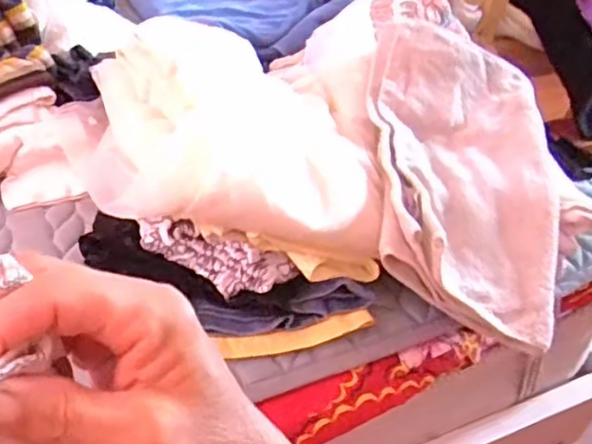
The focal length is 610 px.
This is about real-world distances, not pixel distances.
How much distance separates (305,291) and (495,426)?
402 millimetres

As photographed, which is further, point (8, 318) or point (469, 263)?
point (469, 263)

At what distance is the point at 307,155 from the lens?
0.502 m

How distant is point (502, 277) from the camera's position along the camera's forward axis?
507 mm

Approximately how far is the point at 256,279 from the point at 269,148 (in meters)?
0.112

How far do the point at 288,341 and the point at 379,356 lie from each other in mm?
78

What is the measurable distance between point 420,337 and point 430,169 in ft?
0.509

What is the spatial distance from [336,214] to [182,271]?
12.4 cm

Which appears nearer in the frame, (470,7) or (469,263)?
(469,263)

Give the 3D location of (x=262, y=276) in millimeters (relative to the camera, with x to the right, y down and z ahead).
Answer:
(-25, 40, 449)

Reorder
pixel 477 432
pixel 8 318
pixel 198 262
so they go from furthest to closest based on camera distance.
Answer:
pixel 477 432, pixel 198 262, pixel 8 318

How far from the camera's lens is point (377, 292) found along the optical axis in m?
0.506

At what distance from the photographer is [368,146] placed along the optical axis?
1.874 feet

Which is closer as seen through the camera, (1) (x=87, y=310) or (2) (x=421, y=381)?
(1) (x=87, y=310)

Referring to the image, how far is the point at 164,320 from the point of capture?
0.665 ft

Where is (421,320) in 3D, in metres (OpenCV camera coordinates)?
(0.099, 0.079, 0.515)

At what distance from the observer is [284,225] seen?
1.435ft

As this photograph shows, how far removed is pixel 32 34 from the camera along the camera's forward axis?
603mm

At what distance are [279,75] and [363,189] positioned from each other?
0.635 ft

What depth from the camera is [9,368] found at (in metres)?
0.180

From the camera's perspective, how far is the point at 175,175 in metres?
0.412

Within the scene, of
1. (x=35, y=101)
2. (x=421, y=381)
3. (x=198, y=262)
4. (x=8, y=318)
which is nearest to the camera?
(x=8, y=318)

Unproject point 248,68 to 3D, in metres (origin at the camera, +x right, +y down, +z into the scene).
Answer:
(-0.049, -0.157, 0.618)
